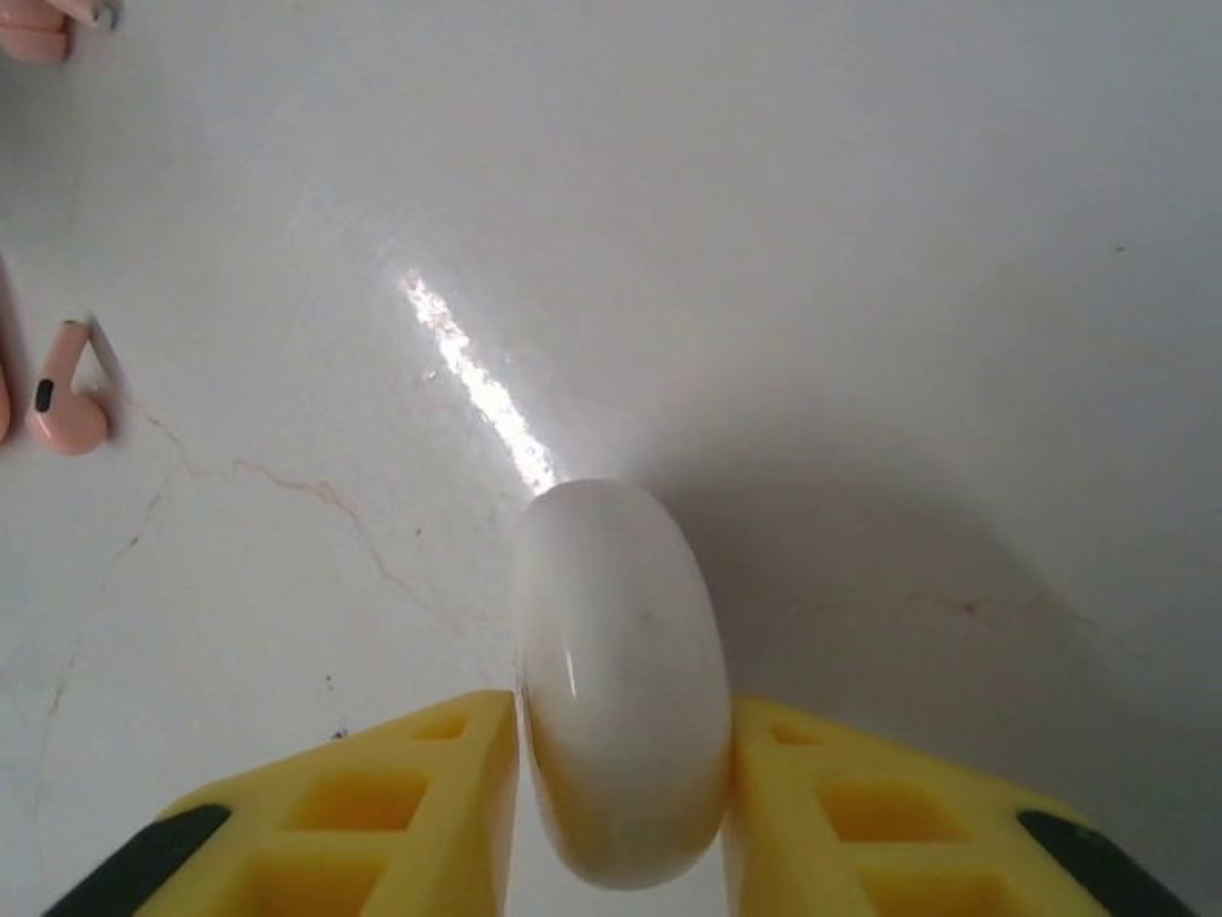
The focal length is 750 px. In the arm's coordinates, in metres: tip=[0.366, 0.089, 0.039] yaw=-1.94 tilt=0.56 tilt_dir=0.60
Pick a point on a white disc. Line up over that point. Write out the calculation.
White disc: pixel (621, 677)
Going straight down, the gripper lands at: (617, 727)
Error right in the picture ≈ 0.007 m
Error up in the picture ≈ 0.015 m
Picture right, in the arm's axes = (cos(yaw), sin(yaw)) = (cos(-1.94), sin(-1.94)) = (-0.361, -0.933)
Picture up, in the arm's axes = (-sin(yaw), cos(yaw)) = (0.933, -0.361)
Move = error right * picture right + error up * picture up = 0.007 * (-0.361, -0.933) + 0.015 * (0.933, -0.361) = (0.011, -0.012) m
Target = tip + move = (0.366, 0.089) + (0.011, -0.012) = (0.377, 0.077) m
Distance to move = sqrt(0.011^2 + (-0.012)^2) = 0.016 m
Already lined up (within 0.02 m)? 0.016 < 0.02, so yes
